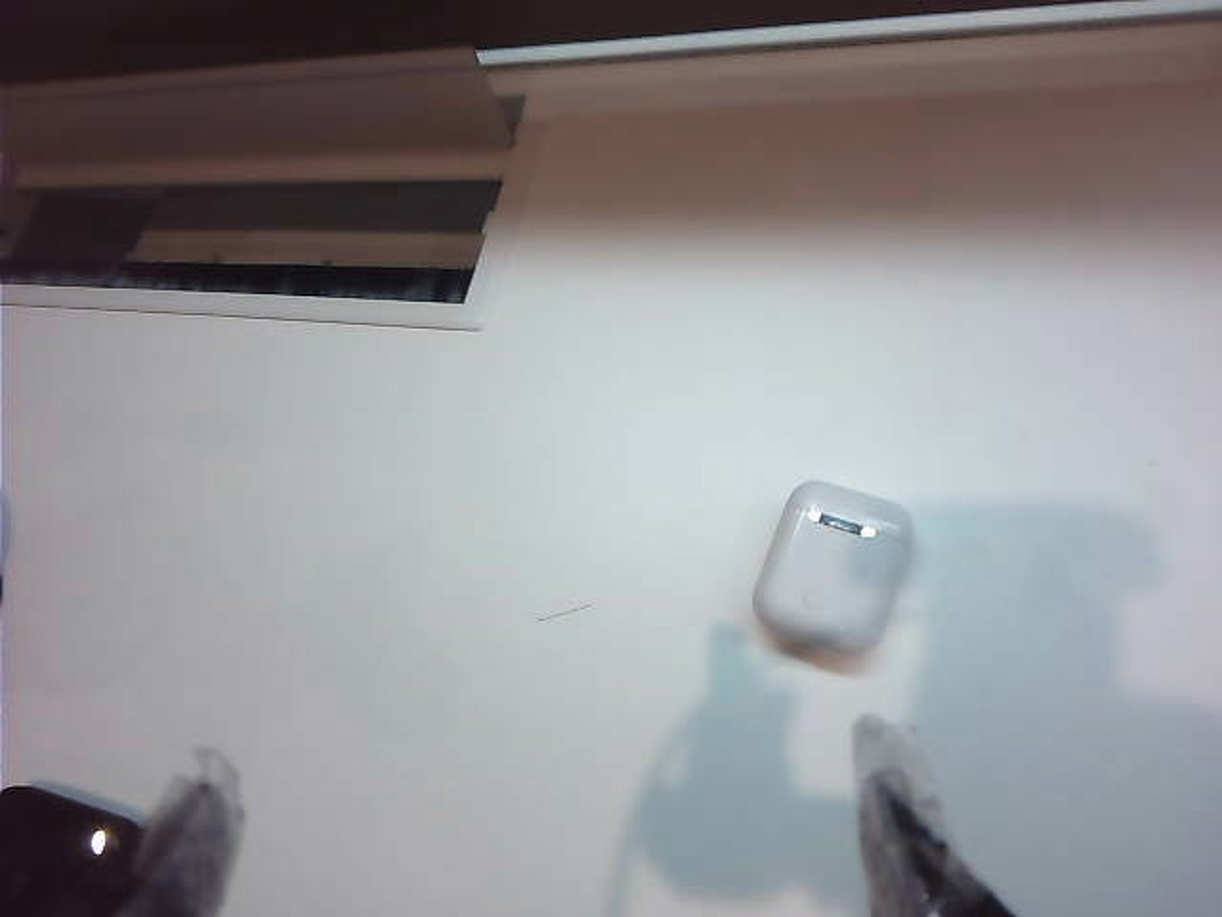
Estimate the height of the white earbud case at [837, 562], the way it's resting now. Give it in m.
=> 0.017
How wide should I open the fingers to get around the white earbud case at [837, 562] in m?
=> 0.043
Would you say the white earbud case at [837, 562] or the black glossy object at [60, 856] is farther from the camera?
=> black glossy object
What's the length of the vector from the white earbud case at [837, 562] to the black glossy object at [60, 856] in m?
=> 0.322
